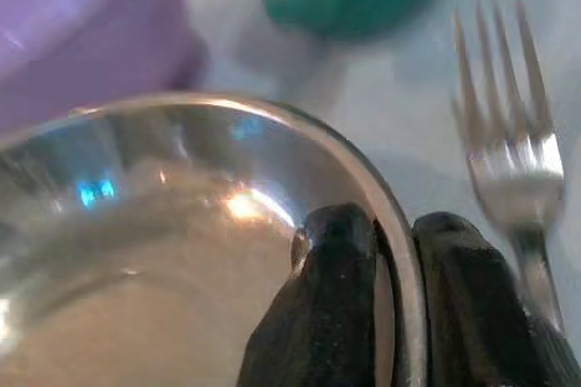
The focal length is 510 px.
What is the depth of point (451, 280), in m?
0.073
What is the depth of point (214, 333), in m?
0.134
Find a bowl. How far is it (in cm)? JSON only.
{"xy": [132, 240], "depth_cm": 15.8}
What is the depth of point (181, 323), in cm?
13.8
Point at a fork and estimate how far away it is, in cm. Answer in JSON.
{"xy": [513, 155], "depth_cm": 13.3}
